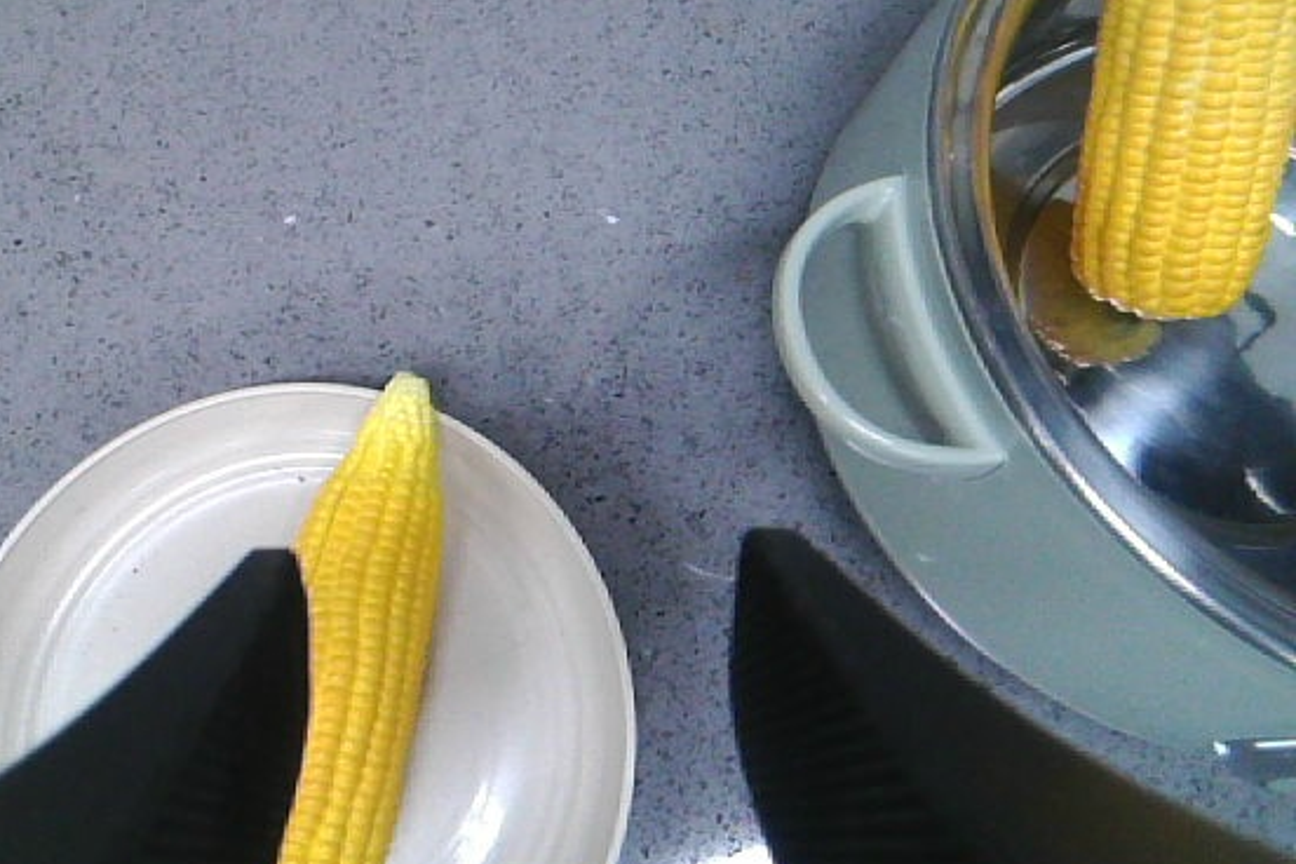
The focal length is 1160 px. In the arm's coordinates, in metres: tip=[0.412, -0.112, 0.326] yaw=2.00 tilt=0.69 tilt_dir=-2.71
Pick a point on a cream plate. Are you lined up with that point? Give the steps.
Cream plate: at (522, 766)
Going straight down, the gripper lands at: (499, 667)
Gap right in the picture ≈ 0.007 m
Gap up in the picture ≈ -0.028 m
Picture right, in the arm's axes = (cos(yaw), sin(yaw)) = (cos(2.00), sin(2.00)) = (-0.416, 0.909)
Picture up, in the arm's axes = (-sin(yaw), cos(yaw)) = (-0.909, -0.416)
Move = gap right * picture right + gap up * picture up = 0.007 * (-0.416, 0.909) + (-0.028) * (-0.909, -0.416) = (0.023, 0.018) m
New position = tip + move = (0.412, -0.112) + (0.023, 0.018) = (0.435, -0.094) m
Distance to move = sqrt(0.023^2 + 0.018^2) = 0.029 m
Lined up (within 0.02 m)? 0.029 >= 0.02, so no
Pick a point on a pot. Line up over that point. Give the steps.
Pot: at (1069, 466)
Going straight down, the gripper lands at: (499, 667)
Gap right in the picture ≈ 0.119 m
Gap up in the picture ≈ 0.039 m
Picture right, in the arm's axes = (cos(yaw), sin(yaw)) = (cos(2.00), sin(2.00)) = (-0.416, 0.909)
Picture up, in the arm's axes = (-sin(yaw), cos(yaw)) = (-0.909, -0.416)
Move = gap right * picture right + gap up * picture up = 0.119 * (-0.416, 0.909) + 0.039 * (-0.909, -0.416) = (-0.085, 0.092) m
New position = tip + move = (0.412, -0.112) + (-0.085, 0.092) = (0.327, -0.020) m
Distance to move = sqrt((-0.085)^2 + 0.092^2) = 0.125 m
Lined up before moving (within 0.02 m)? 0.125 >= 0.02, so no
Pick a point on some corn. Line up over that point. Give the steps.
Corn: at (1193, 78)
Going straight down, the gripper lands at: (499, 667)
Gap right in the picture ≈ 0.166 m
Gap up in the picture ≈ 0.135 m
Picture right, in the arm's axes = (cos(yaw), sin(yaw)) = (cos(2.00), sin(2.00)) = (-0.416, 0.909)
Picture up, in the arm's axes = (-sin(yaw), cos(yaw)) = (-0.909, -0.416)
Move = gap right * picture right + gap up * picture up = 0.166 * (-0.416, 0.909) + 0.135 * (-0.909, -0.416) = (-0.192, 0.095) m
New position = tip + move = (0.412, -0.112) + (-0.192, 0.095) = (0.220, -0.017) m
Distance to move = sqrt((-0.192)^2 + 0.095^2) = 0.214 m
Lined up before moving (within 0.02 m)? 0.214 >= 0.02, so no
